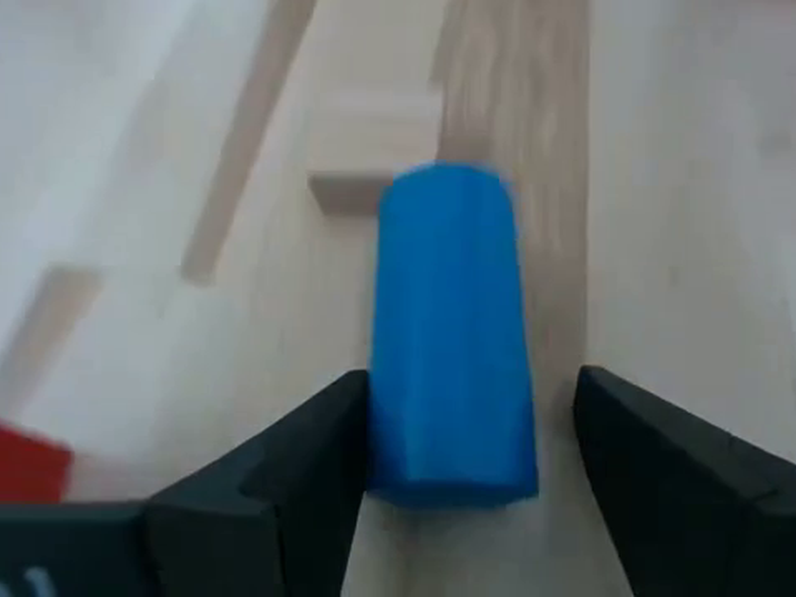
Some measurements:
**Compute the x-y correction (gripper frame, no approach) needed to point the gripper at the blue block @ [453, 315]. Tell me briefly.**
Roughly 0.7 cm to the left and 2.0 cm up.

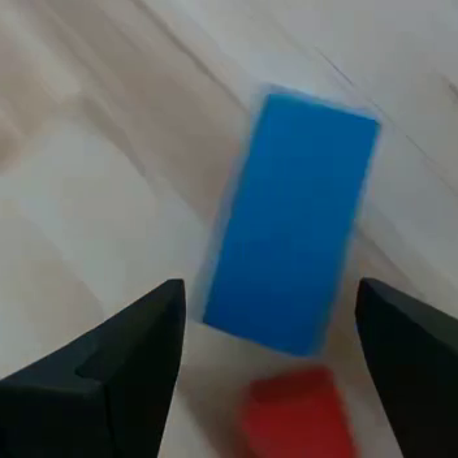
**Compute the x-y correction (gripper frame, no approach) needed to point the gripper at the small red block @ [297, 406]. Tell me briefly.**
Roughly 0.4 cm to the right and 2.3 cm down.

